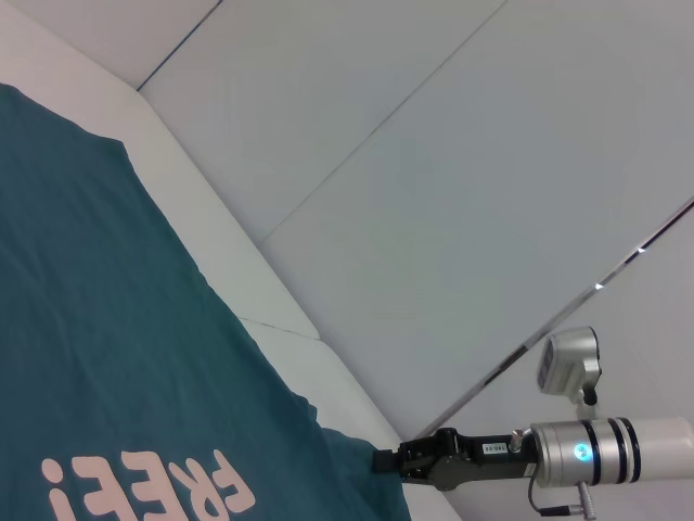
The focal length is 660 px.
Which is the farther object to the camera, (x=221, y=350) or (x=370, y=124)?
(x=370, y=124)

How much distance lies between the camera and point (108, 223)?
62.4 cm

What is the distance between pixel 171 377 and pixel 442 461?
0.247m

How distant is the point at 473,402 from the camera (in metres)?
0.852

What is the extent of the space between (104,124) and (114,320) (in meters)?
0.443

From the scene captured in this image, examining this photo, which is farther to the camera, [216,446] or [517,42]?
[517,42]

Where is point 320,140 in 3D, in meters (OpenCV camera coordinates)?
(-0.030, -0.190, 1.007)

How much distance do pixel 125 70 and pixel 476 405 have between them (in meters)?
0.773

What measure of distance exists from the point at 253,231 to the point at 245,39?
324 mm

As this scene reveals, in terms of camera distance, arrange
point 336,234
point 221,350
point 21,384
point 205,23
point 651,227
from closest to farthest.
point 21,384
point 221,350
point 651,227
point 336,234
point 205,23

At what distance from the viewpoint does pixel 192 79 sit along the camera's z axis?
1116 mm

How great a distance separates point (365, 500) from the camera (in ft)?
1.927

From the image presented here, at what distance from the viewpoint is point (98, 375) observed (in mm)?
427

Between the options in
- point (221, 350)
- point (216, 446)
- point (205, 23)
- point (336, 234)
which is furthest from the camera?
point (205, 23)

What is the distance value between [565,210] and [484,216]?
103mm

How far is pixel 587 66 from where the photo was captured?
872 millimetres

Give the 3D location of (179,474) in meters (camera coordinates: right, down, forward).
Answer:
(-0.101, 0.132, 0.418)

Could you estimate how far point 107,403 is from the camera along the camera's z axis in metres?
0.413

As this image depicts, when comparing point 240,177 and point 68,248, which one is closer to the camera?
point 68,248

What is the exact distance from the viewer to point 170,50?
1127 millimetres

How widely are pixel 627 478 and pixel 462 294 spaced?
372 mm

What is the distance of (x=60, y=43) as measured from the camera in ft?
3.192

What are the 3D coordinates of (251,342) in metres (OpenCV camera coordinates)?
(-0.090, 0.078, 0.668)
